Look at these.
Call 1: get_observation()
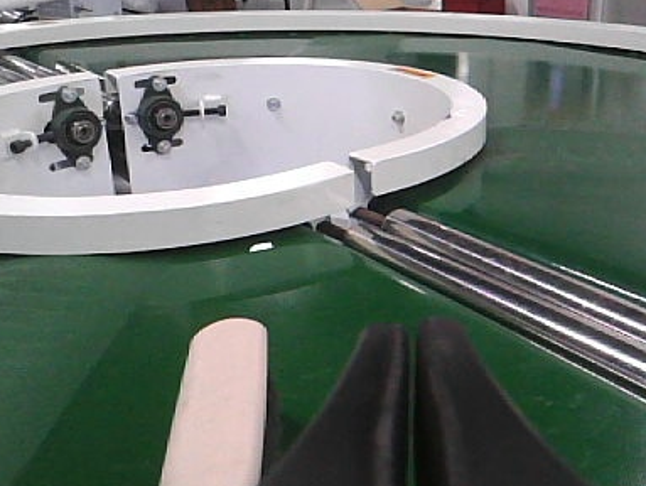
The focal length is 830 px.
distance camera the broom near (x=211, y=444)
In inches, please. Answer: 13.1 inches
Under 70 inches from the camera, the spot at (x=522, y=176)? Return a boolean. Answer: true
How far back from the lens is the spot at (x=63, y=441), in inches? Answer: 17.3 inches
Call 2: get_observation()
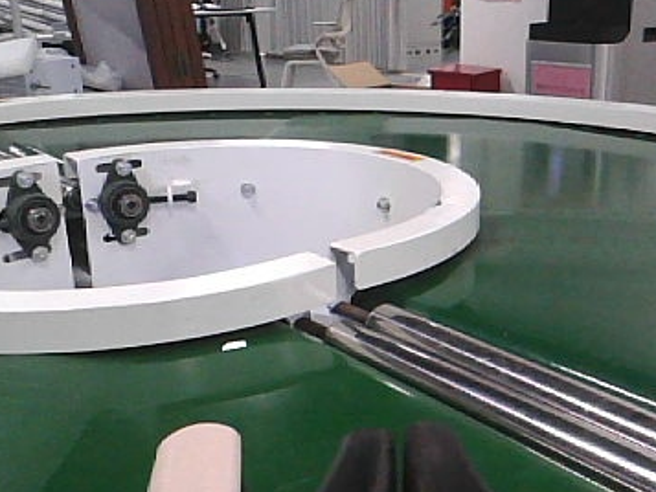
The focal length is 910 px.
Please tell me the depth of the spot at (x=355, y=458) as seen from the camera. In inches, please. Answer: 4.3 inches
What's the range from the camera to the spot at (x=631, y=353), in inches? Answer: 23.9 inches
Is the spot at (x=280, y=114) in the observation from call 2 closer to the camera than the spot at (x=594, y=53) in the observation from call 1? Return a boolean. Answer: false
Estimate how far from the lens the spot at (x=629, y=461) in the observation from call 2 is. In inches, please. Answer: 18.8 inches
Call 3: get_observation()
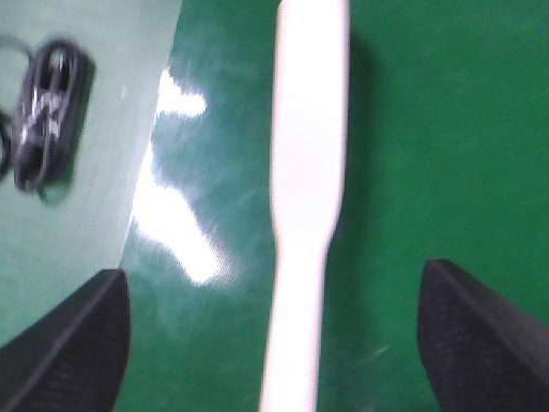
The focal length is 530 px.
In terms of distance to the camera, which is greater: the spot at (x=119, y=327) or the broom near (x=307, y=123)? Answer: the broom near (x=307, y=123)
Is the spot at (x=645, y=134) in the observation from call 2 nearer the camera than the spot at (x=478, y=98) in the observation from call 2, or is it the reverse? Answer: the spot at (x=645, y=134) in the observation from call 2
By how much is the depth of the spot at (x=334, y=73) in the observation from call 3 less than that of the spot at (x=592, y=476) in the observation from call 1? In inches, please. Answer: 4.4 inches
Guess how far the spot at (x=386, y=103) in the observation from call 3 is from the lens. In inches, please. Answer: 13.0 inches
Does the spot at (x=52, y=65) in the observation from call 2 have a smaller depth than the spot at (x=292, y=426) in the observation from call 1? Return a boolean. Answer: false
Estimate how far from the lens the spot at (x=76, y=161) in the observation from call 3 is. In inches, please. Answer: 13.5 inches
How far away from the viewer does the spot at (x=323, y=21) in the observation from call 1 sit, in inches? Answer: 65.8 inches
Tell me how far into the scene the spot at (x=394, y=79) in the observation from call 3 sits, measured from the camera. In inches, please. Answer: 13.1 inches
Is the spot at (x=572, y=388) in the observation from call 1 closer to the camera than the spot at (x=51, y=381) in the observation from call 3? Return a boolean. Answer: false
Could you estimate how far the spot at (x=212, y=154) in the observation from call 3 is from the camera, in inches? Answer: 13.2 inches
